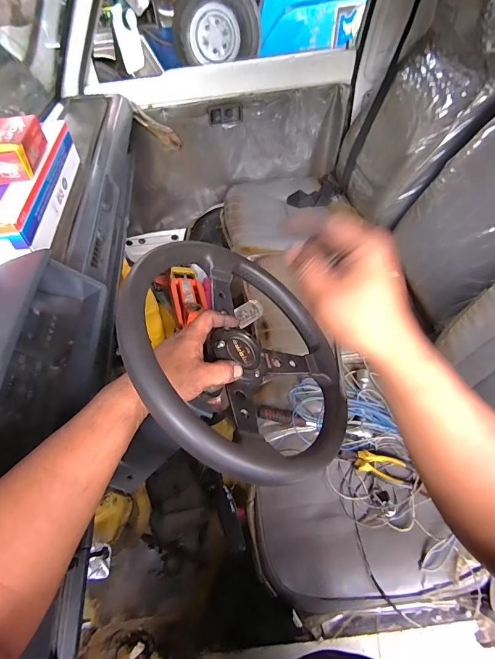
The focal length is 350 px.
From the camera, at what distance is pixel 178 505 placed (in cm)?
96.1

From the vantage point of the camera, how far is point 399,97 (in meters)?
1.099

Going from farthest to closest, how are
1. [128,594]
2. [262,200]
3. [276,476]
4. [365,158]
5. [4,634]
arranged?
[262,200]
[365,158]
[128,594]
[276,476]
[4,634]

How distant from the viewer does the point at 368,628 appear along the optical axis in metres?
0.645

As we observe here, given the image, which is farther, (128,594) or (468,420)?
(128,594)

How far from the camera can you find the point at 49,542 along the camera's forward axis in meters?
0.264

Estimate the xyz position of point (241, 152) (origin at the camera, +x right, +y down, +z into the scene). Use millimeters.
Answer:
(-32, -685, 1371)

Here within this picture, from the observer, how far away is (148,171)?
1.327 metres

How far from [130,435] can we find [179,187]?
4.175 ft

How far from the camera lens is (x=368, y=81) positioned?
1.259m

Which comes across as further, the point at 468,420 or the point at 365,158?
the point at 365,158

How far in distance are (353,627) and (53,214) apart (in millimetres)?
962

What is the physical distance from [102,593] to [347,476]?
0.696m

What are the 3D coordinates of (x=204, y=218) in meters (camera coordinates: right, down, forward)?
(-0.194, -0.485, 1.529)

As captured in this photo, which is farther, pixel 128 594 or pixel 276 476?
pixel 128 594

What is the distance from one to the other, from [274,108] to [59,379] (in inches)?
48.89

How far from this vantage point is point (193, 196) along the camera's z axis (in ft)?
4.765

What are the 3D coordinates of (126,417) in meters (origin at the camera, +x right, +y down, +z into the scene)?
(-0.125, 0.090, 0.347)

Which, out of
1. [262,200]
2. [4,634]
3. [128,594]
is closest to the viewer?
[4,634]

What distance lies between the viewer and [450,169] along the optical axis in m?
0.914

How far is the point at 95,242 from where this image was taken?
655mm

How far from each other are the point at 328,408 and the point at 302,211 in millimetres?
1035

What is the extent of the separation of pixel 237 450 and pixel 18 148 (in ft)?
1.999
